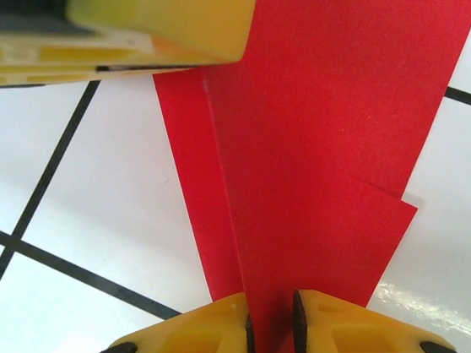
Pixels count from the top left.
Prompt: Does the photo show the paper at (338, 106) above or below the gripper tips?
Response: Above

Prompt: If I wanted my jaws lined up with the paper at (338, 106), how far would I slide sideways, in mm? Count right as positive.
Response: 19

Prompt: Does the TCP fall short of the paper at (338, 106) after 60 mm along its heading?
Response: No

